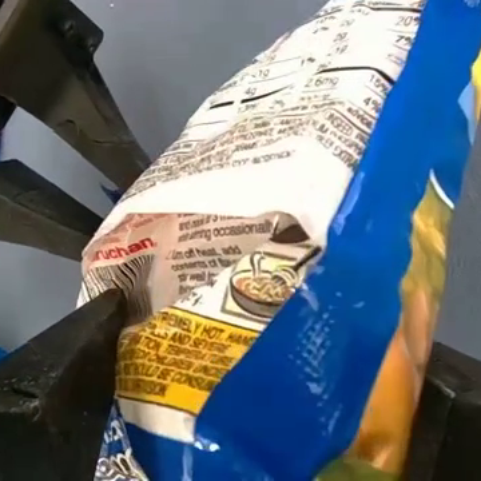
Which way, up or down in its own camera frame, should the end effector shift to point directly at the packet at (273,234)? Answer: Aiming the end effector at the packet at (273,234) requires, in the camera image, a move up.
